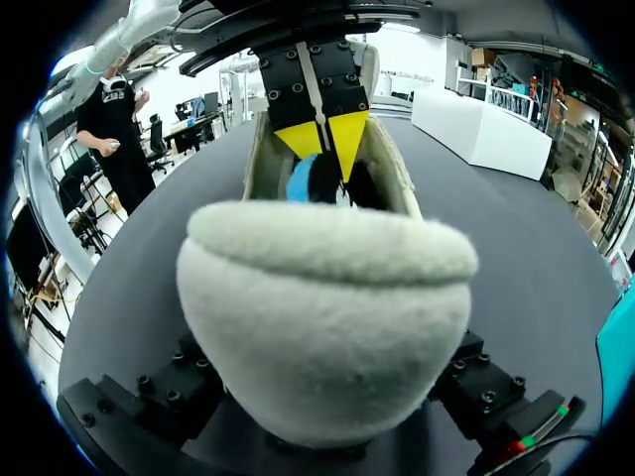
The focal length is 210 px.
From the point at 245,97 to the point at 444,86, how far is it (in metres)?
3.154

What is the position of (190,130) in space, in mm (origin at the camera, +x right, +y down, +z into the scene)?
(-1212, -968, 1269)

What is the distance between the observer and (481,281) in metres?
0.151

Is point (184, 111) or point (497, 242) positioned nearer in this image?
point (497, 242)

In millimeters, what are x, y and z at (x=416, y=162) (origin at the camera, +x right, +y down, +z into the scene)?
(152, -149, 338)

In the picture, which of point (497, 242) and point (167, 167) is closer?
point (497, 242)

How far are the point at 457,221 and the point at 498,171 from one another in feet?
1.028

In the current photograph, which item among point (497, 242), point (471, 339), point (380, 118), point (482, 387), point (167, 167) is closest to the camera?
point (482, 387)

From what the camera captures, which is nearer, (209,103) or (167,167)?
(209,103)

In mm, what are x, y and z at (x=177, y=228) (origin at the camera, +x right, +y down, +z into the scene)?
(-199, -20, 212)

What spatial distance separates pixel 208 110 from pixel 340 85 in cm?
237.3

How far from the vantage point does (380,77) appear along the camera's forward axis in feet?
9.036

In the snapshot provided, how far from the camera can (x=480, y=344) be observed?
0.060 metres

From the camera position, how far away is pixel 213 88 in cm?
263.0

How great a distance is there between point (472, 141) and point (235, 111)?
81.21 inches

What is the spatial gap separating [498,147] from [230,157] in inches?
23.10

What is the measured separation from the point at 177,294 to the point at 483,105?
1.776ft

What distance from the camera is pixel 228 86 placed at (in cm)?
134.7

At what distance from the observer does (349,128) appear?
0.294 ft

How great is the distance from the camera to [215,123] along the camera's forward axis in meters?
1.799

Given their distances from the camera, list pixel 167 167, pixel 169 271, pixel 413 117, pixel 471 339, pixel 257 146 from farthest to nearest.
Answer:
pixel 167 167 > pixel 413 117 > pixel 169 271 > pixel 257 146 > pixel 471 339

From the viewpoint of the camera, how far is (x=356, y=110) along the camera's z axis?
85mm

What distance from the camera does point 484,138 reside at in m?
0.301
